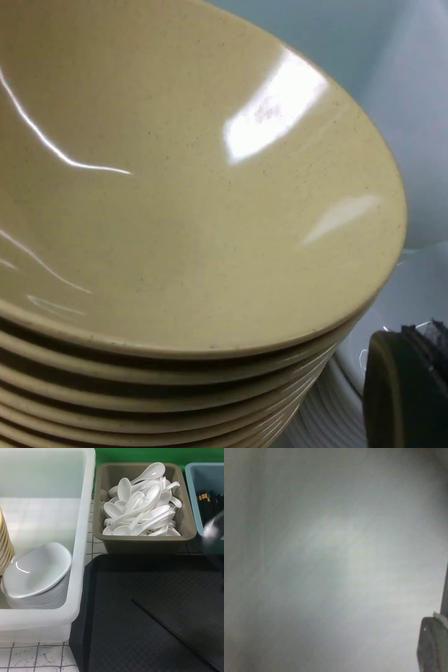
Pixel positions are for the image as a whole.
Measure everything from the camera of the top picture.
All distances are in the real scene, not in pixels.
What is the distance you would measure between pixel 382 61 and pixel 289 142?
332 millimetres

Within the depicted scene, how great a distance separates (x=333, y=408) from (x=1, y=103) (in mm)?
218

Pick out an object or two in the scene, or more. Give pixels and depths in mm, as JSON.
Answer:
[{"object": "bowl", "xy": [103, 185], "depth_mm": 297}]

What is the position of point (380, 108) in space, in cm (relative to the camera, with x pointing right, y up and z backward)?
(15.7, 11.6, -57.4)

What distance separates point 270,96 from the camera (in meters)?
0.30

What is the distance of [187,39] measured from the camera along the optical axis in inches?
12.08

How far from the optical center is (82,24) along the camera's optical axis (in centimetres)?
28.8

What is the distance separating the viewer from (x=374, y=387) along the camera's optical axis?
0.11 metres

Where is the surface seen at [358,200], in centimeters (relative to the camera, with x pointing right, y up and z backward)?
(6.1, 1.1, -25.7)

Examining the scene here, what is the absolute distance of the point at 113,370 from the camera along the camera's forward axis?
154 millimetres

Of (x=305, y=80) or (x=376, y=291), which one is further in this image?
(x=305, y=80)

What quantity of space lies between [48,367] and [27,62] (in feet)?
0.57

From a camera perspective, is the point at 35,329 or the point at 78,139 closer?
the point at 35,329

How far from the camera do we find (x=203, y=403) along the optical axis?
0.17 metres

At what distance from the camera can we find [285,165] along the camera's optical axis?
29.4cm

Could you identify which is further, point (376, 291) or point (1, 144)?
point (1, 144)

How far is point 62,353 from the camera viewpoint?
15.4 centimetres

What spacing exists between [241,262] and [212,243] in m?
0.02
